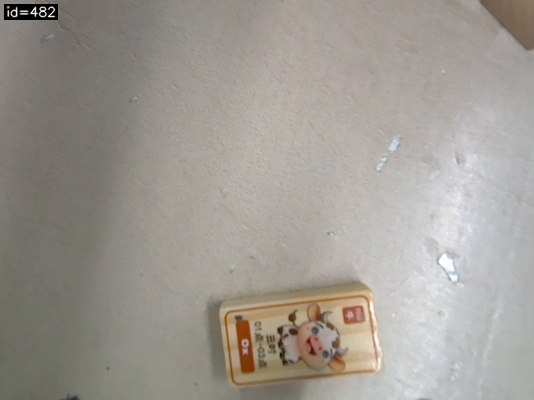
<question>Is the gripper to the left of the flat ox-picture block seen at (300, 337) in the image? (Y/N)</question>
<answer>Y</answer>
